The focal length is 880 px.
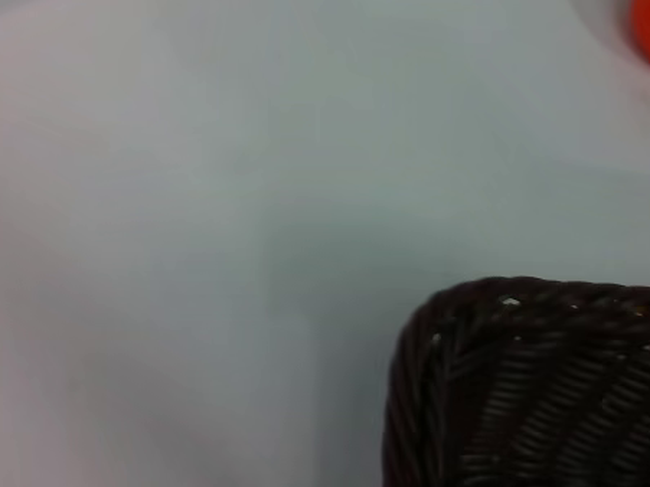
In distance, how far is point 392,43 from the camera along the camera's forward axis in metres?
0.469

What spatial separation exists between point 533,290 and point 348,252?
0.118 metres

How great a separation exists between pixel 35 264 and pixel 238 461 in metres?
0.120

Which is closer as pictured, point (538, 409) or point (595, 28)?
point (538, 409)

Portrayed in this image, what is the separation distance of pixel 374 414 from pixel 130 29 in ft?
0.750

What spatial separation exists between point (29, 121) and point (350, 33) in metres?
0.169

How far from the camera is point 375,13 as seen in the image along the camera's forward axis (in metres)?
0.478

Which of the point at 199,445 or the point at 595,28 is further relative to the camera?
the point at 595,28

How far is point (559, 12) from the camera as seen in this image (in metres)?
0.500

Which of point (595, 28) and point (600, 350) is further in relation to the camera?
point (595, 28)

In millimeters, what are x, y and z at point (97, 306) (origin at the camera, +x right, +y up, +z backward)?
(-94, -26, -370)

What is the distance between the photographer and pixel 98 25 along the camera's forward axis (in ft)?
1.452

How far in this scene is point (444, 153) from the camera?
43.6 cm

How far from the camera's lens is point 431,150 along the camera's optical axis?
43.6 cm

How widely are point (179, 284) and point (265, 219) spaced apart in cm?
5.0

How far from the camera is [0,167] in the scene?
0.396 metres

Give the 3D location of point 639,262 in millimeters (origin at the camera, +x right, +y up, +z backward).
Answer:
(152, -9, -421)

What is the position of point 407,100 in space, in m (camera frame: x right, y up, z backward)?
(0.042, 0.074, -0.450)

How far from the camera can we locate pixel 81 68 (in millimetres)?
430

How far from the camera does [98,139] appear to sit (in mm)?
411

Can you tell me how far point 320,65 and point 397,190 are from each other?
83 mm
